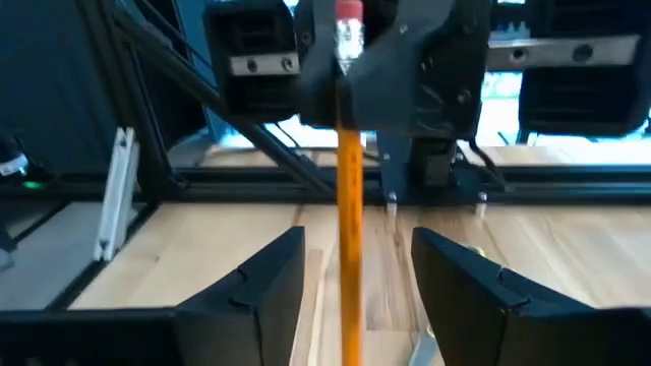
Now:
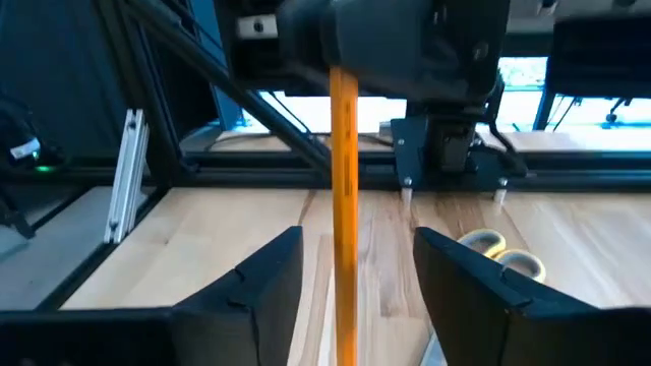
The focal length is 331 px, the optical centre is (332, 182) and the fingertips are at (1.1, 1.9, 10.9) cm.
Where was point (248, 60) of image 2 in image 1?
[243, 95]
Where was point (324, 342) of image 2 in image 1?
[312, 354]
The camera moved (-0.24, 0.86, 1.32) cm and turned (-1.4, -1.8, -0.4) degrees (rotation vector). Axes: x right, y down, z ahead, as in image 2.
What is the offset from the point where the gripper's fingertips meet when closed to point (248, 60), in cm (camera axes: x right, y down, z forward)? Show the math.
In image 1: (243, 95)
Lens distortion: small
Corrected for the turn = (243, 95) rotated by (1.4, 1.8, 0.4) degrees = (254, 86)
Disparity in y = 86 − 60 = 26 px
Pixels from centre = 86 − 182 = -96 px
Depth = (focal length × move down − pixels from centre × move ahead) / disparity = (331 × 0.86 − (-96) × 1.32) / 26 = (284.66 − (-126.72)) / 26 = 411.38 / 26 = 15.8 cm
Right of the camera = (x − centre x) × depth / focal length = (248 − 332) × 15.8 / 331 = -4.0 cm
Down from the camera = (y − centre y) × depth / focal length = (60 − 182) × 15.8 / 331 = -5.8 cm
From the fingertips = (right, down, depth) − fingertips = (-4.0, -5.8, 15.8) − (1.1, 1.9, 10.9) = (-5.1, -7.7, 4.9) cm
If I closed now, would that point be between the fingertips? no
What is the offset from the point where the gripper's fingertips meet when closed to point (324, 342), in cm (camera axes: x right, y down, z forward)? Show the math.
In image 1: (312, 354)
Lens distortion: small
Corrected for the turn = (312, 354) rotated by (1.4, 1.8, 0.4) degrees = (321, 344)
Disparity in x = 321 − 324 = -3 px, too small to triangulate
Depth by eye ≈ 24.1 cm
Right of the camera = (x − centre x) × depth / focal length = (324 − 332) × 24.1 / 331 = -0.6 cm
Down from the camera = (y − centre y) × depth / focal length = (342 − 182) × 24.1 / 331 = 11.6 cm
From the fingertips = (right, down, depth) − fingertips = (-0.6, 11.6, 24.1) − (1.1, 1.9, 10.9) = (-1.7, 9.7, 13.2) cm
If I closed now, would that point be between the fingertips? no
